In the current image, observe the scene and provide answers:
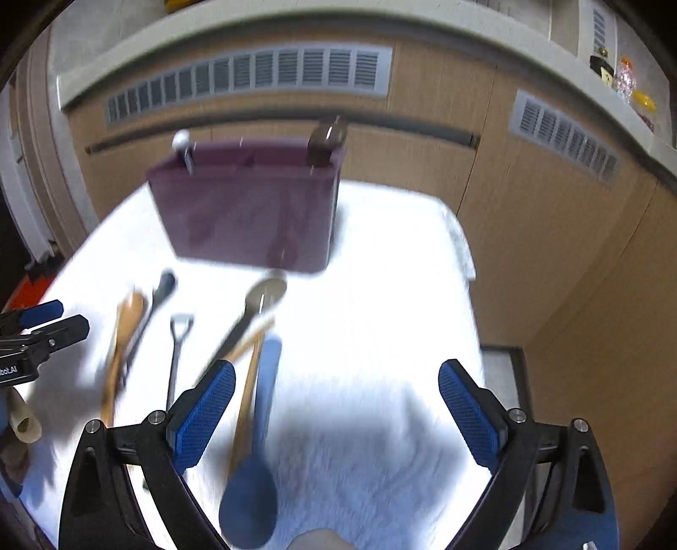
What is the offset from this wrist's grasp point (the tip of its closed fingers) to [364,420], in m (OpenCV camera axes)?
(0.018, 0.053, 0.029)

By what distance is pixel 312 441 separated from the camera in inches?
5.77

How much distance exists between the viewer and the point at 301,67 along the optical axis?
0.887ft

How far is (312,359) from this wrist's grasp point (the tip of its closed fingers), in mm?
65

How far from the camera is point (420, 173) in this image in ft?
1.218

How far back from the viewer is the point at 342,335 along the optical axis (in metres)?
0.205

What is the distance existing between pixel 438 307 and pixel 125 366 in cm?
28.8

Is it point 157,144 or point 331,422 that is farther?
point 157,144

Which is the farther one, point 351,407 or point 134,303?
point 134,303

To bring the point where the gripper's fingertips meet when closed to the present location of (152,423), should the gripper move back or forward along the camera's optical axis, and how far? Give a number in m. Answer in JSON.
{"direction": "back", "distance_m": 0.069}

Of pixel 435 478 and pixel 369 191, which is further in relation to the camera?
pixel 369 191

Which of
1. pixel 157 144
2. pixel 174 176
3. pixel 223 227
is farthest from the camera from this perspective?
pixel 157 144

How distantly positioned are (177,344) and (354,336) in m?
0.148

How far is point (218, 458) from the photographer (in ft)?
0.426

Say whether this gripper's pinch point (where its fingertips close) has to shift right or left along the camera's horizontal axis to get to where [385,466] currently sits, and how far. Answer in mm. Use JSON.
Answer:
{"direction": "right", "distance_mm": 30}

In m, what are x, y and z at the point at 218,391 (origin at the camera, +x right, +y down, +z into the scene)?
(-0.046, 0.041, 0.089)

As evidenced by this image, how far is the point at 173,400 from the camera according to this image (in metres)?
0.152

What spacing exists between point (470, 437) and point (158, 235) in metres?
0.373

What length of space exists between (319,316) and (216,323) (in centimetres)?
8.9

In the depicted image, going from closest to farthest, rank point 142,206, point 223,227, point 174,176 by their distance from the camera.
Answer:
point 174,176
point 223,227
point 142,206

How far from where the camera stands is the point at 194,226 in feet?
0.706

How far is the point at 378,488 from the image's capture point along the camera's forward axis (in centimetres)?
12.6

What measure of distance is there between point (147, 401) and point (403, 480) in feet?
0.632

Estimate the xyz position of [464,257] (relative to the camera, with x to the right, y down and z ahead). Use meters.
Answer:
(0.215, -0.050, 0.401)

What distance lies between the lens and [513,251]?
17.25 inches

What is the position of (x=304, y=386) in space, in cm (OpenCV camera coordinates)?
(-2.3, 7.0, 17.3)

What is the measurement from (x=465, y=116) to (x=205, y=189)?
0.358 metres
